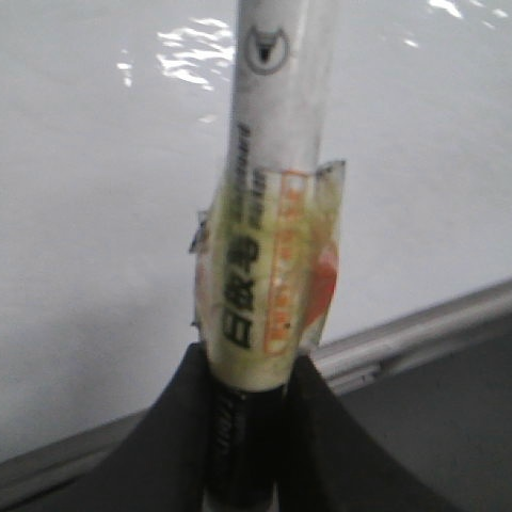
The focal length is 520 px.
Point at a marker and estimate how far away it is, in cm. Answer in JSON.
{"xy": [265, 244], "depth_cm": 8.8}
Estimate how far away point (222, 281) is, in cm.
9.2
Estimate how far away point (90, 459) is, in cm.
22.8
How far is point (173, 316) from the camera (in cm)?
21.9
